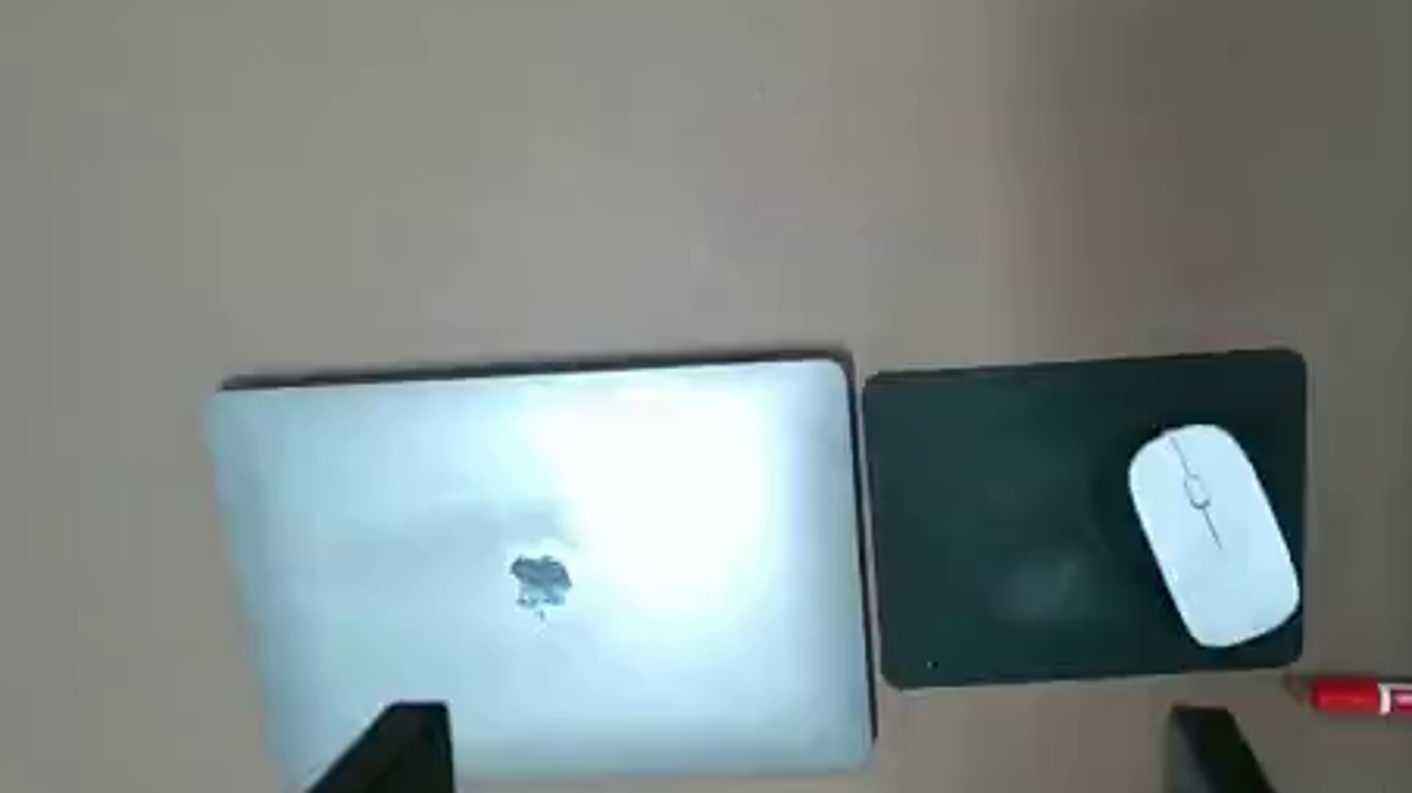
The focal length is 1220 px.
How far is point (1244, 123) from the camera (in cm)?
54.4
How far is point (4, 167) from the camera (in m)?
0.56
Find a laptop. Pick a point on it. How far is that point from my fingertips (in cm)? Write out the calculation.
Where the fingertips would meet: pixel (819, 722), depth ≈ 15.6 cm
Laptop: pixel (588, 560), depth ≈ 58.4 cm
Forward = object depth − fingertip depth = 58.4 − 15.6 = 42.8 cm
Right of the fingertips ≈ -13.4 cm
Down from the fingertips ≈ 6.1 cm
Distance = √(forward² + right² + down²) = √(42.8² + (-13.4)² + 6.1²) = 45.3 cm
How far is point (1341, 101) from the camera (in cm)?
54.2
